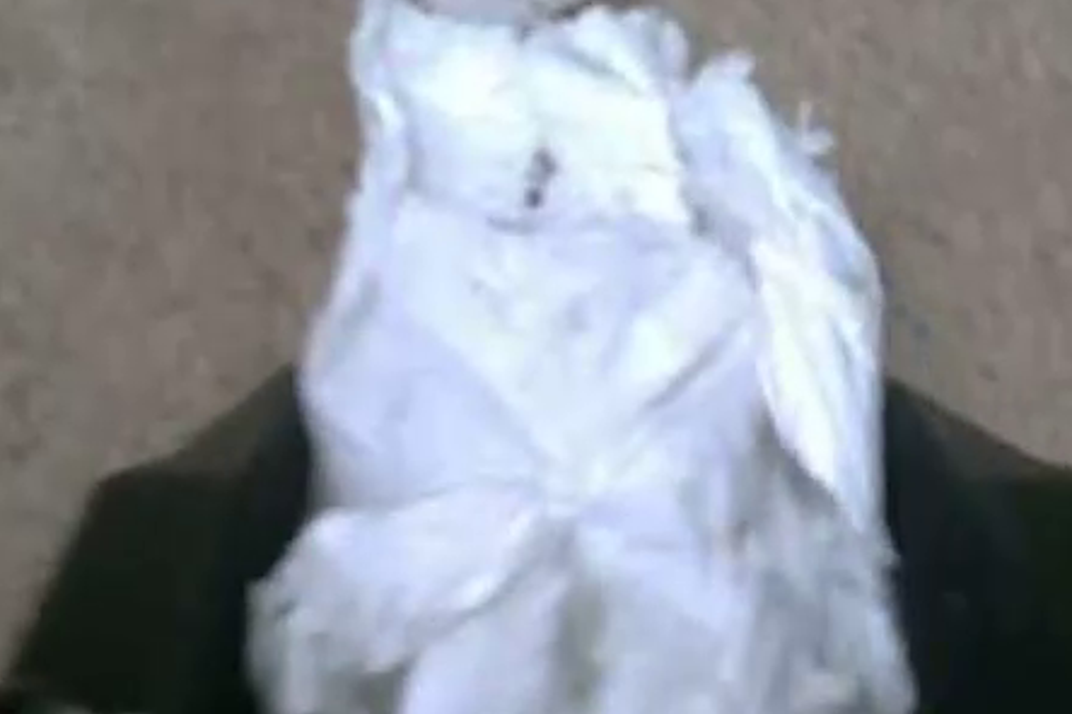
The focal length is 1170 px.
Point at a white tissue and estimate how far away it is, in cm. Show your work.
Pixel: (578, 592)
Endpoints: (318, 511), (891, 611)
Size in pixels = √((891 − 318)² + (611 − 511)²) = 582 px
True size ≈ 5.6 cm
Distance from the camera = focal length × true size ÷ size in pixels = 1170 × 5.6 ÷ 582 = 11.3 cm
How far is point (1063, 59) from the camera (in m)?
0.16
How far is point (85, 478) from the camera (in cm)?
13.0
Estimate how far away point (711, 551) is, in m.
0.11
